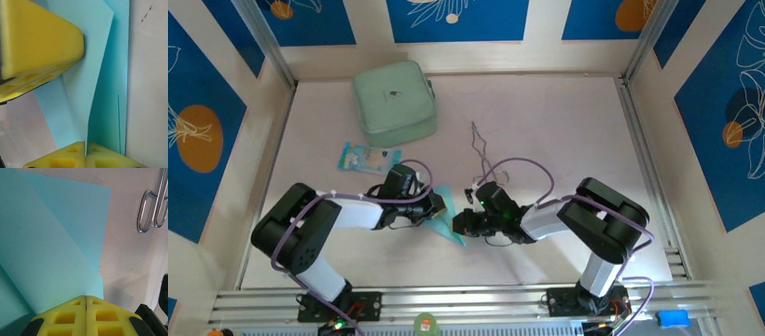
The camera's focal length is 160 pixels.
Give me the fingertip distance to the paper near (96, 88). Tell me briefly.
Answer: The paper near (96, 88) is located 3.7 cm from the end effector's fingertips.
